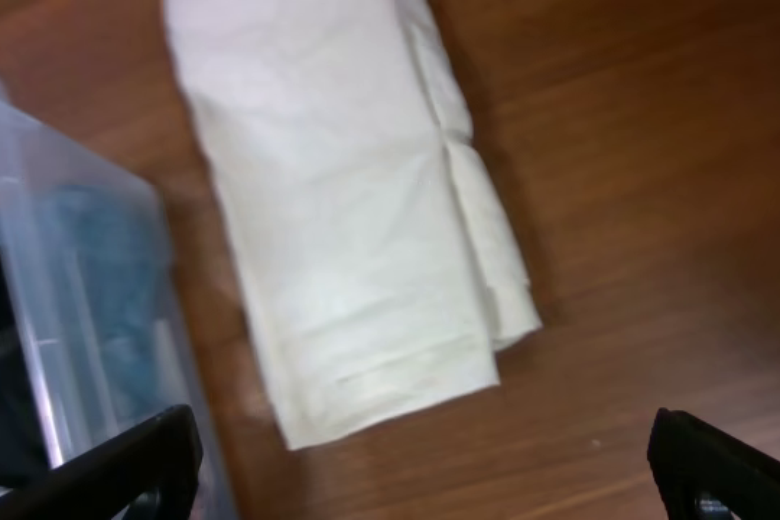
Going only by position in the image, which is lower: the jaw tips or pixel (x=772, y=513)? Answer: pixel (x=772, y=513)
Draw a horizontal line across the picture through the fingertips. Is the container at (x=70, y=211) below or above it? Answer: above
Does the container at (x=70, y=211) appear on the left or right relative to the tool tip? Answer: left
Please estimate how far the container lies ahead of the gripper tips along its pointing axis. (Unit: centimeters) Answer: 17.3
